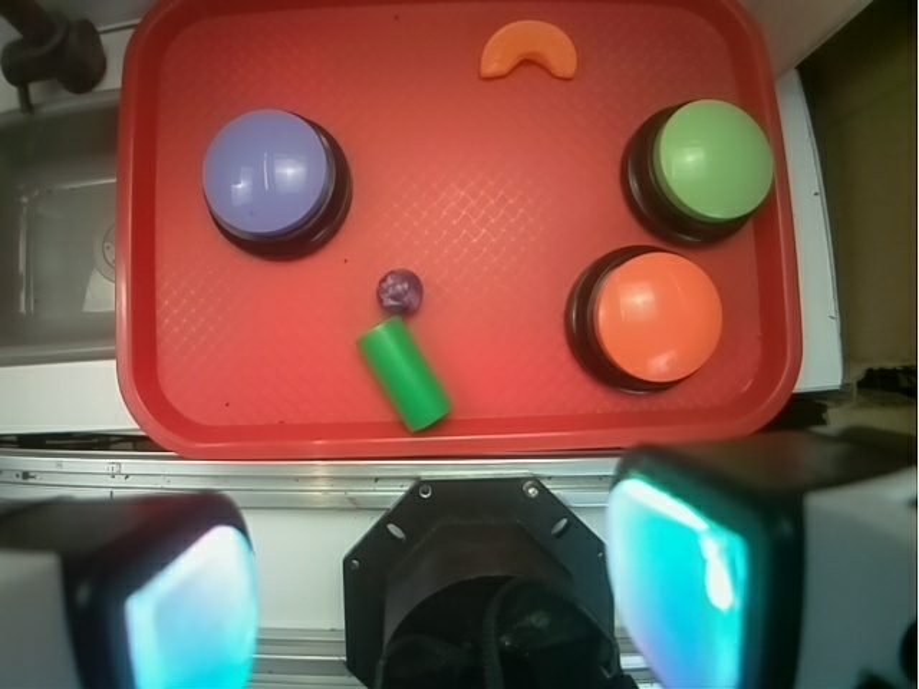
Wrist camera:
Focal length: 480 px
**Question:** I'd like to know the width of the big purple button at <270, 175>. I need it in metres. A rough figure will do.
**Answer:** 0.08 m

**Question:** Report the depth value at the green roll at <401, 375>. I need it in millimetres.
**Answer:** 261 mm

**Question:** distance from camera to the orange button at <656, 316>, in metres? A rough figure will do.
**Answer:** 0.26 m

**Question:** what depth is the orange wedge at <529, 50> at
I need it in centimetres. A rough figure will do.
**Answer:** 29 cm

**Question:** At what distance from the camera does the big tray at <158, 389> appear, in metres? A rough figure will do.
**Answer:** 0.28 m

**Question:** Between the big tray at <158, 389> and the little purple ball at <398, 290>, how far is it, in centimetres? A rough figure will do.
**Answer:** 16 cm

